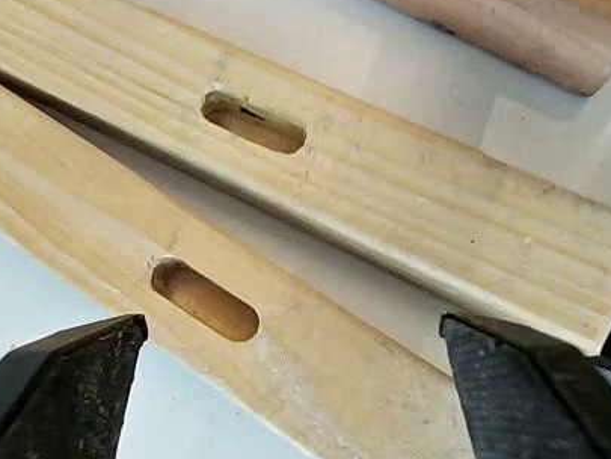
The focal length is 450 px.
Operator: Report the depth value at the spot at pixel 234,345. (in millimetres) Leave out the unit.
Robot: 121
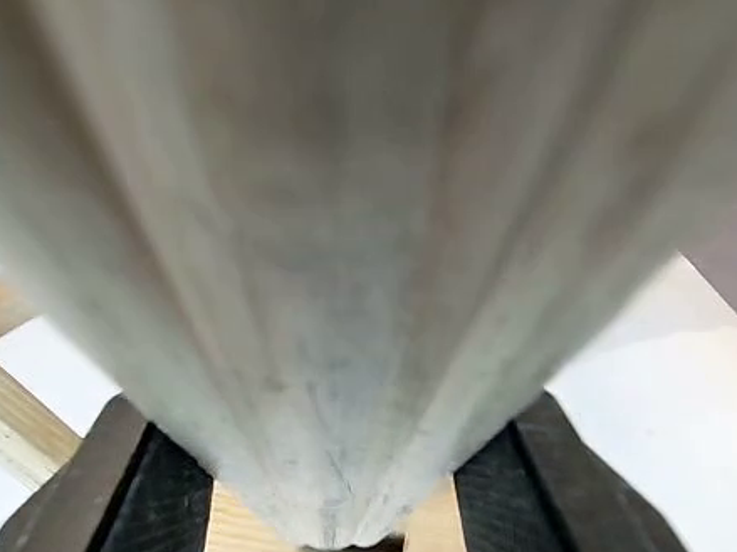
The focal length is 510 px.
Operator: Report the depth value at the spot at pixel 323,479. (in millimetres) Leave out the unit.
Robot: 77
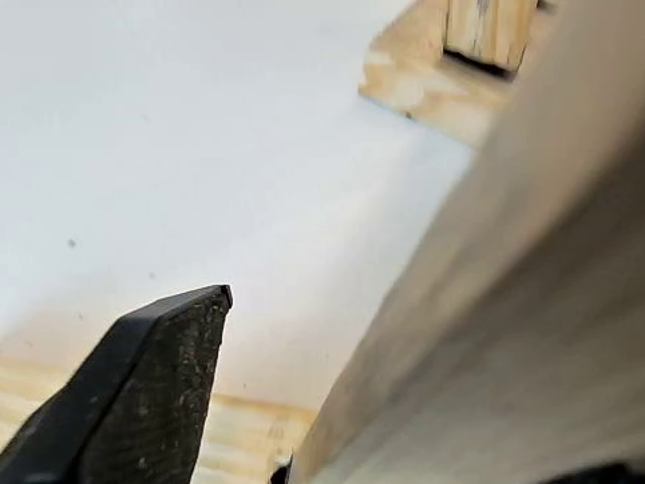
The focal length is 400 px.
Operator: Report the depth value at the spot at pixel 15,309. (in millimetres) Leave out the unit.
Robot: 124
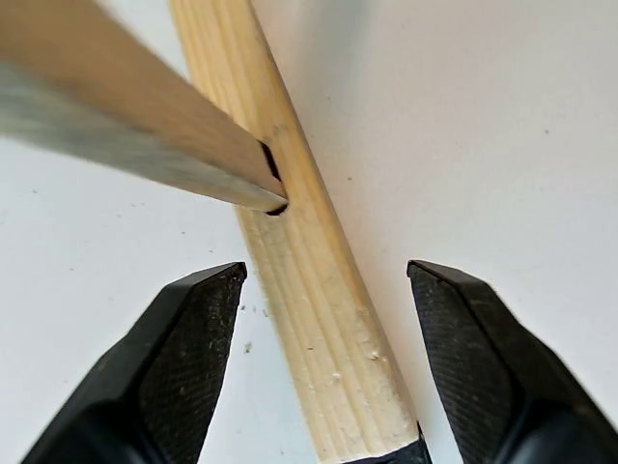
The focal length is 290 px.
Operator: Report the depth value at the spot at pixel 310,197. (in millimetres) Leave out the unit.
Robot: 113
